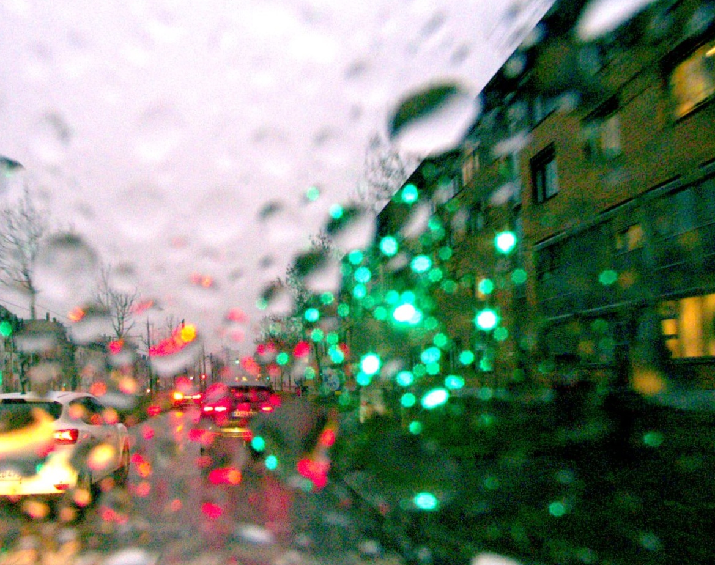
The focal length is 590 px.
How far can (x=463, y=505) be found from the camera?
648 centimetres

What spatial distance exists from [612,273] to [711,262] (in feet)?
13.5

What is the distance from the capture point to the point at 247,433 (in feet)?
36.3

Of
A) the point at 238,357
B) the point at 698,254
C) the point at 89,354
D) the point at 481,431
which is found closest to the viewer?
the point at 238,357

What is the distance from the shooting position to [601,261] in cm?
2306

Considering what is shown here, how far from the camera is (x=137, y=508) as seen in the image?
655 cm

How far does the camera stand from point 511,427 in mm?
15089

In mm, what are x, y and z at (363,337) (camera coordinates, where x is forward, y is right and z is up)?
(15633, 47, -1429)

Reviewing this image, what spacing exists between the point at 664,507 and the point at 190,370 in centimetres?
791

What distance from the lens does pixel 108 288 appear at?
93.5 ft

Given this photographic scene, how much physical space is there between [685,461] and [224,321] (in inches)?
304

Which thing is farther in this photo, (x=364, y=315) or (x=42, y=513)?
(x=364, y=315)

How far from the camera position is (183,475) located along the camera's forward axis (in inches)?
414

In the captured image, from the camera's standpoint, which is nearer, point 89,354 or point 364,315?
point 364,315

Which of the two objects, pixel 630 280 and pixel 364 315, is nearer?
pixel 364 315

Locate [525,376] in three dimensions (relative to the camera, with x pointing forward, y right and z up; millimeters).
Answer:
(27145, 6851, -4094)

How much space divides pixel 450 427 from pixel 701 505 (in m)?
9.73

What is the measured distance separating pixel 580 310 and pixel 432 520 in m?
19.7

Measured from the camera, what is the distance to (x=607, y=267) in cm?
2273

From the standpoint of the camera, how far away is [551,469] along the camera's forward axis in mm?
9172

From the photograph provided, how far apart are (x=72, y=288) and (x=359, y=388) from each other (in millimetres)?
9218

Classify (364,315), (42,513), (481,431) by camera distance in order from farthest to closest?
1. (364,315)
2. (481,431)
3. (42,513)

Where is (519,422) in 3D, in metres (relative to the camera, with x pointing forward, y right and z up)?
(15.77, 3.91, -3.55)
